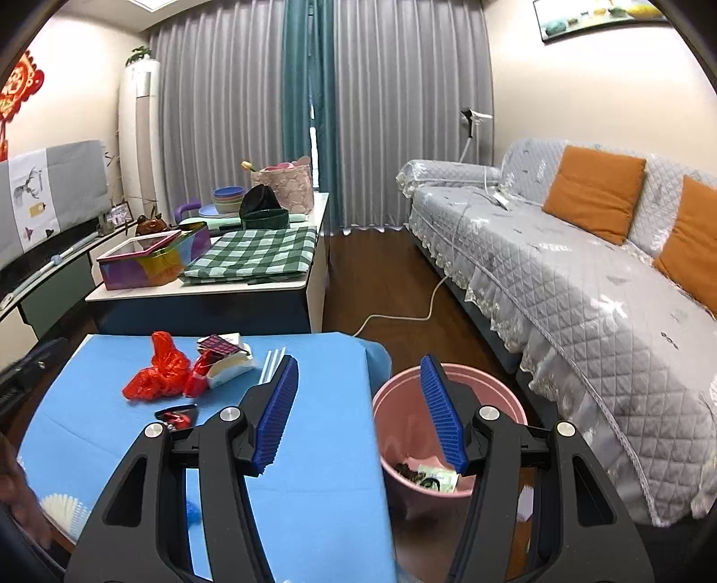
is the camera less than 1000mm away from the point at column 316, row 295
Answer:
yes
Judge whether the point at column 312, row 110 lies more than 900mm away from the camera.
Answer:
yes
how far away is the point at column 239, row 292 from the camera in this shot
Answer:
453mm
